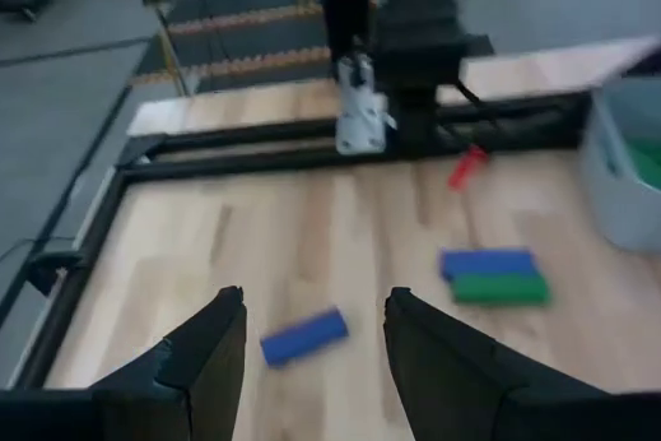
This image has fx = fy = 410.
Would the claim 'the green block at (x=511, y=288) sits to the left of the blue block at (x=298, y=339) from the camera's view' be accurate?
no

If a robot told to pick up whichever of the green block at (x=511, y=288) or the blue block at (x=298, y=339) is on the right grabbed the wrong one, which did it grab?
the blue block

